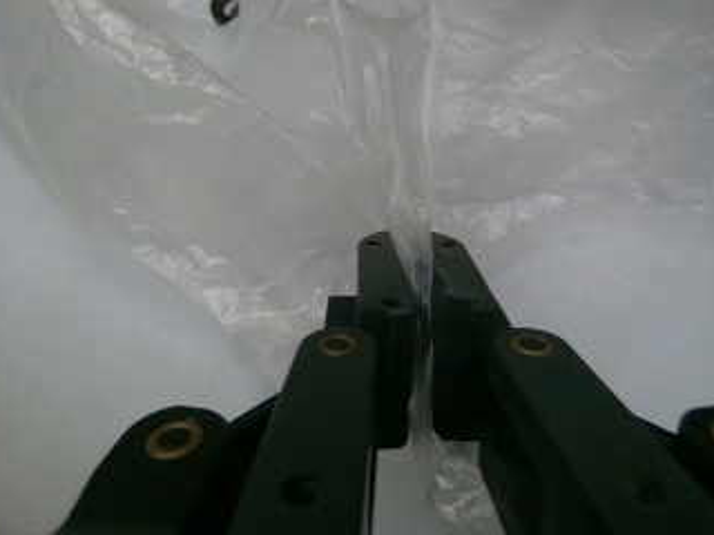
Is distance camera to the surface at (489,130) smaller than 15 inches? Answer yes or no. yes
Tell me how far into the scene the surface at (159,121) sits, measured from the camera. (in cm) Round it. approx. 17 centimetres
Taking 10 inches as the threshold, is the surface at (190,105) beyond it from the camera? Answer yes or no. no
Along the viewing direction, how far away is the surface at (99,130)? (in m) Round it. approx. 0.17 metres
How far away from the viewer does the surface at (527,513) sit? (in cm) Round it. approx. 7 centimetres
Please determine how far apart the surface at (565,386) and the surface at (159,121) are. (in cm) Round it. approx. 16 centimetres
